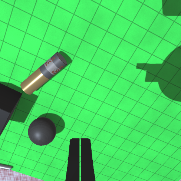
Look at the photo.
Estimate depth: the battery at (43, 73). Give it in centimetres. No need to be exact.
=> 24 centimetres
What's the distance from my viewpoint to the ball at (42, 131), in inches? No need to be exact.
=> 10 inches
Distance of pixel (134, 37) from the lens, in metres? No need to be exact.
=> 0.25 metres
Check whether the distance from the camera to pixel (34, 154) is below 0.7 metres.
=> Yes
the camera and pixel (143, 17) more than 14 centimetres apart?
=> Yes
